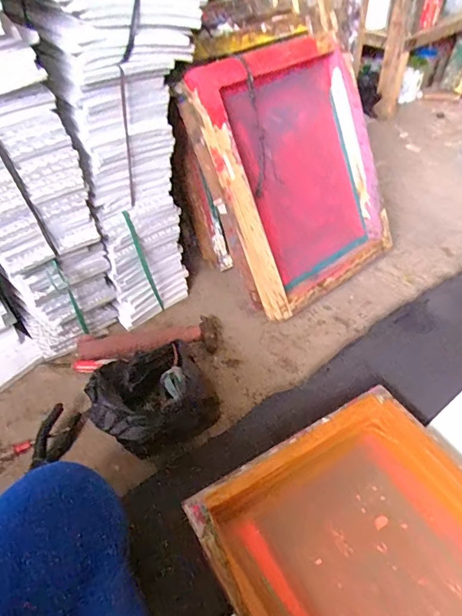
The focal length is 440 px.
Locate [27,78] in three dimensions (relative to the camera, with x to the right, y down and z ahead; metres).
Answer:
(-0.266, -0.300, 0.578)

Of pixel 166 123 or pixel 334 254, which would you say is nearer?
pixel 166 123

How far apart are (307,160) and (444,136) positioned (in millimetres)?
740

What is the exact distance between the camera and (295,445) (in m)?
0.65

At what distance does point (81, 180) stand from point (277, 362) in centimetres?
46.1

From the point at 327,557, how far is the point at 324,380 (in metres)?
0.27

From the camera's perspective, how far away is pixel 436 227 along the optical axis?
1071 millimetres

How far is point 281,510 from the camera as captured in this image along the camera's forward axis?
607 millimetres

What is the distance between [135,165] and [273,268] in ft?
1.01

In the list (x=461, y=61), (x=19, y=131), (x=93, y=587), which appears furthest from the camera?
(x=461, y=61)

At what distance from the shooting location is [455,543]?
57.6cm

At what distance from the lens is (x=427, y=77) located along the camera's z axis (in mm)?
1490

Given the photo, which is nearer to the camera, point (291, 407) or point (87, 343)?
point (291, 407)

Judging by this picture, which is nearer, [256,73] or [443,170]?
[256,73]

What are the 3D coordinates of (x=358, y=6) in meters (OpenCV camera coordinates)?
(0.368, -0.870, 1.277)

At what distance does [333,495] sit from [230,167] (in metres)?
0.56

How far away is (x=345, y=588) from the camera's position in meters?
0.55

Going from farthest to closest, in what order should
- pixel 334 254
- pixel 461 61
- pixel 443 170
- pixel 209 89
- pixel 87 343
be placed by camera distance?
1. pixel 461 61
2. pixel 443 170
3. pixel 334 254
4. pixel 87 343
5. pixel 209 89

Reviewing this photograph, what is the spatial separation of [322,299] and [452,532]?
472mm

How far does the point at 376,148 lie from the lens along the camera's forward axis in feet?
4.36

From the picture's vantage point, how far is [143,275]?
2.884 ft

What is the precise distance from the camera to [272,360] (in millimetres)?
830

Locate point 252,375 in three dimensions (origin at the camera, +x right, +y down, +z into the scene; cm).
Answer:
(3.8, 12.2, 79.8)
